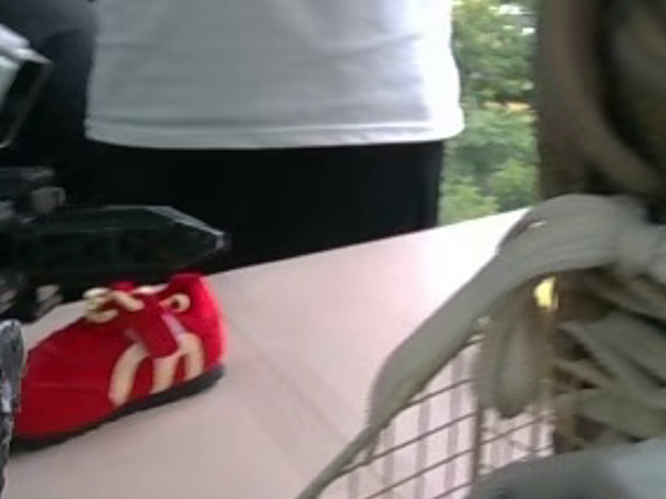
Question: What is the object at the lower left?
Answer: It is a red shoe with cream laces and stripes.

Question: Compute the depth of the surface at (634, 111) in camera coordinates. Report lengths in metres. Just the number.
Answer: 0.182

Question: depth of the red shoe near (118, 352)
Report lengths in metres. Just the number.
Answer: 0.523

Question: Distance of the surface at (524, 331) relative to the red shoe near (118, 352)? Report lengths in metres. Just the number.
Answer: 0.353

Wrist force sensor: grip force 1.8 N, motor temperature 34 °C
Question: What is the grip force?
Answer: The grip force is 1.8 N.

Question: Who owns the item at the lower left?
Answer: I can't tell from the photo who owns it.

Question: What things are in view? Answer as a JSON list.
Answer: ["red shoe", "brownish object with pale laces", "wire grid", "pale table", "person in a white top", "black gripper finger", "green trees"]

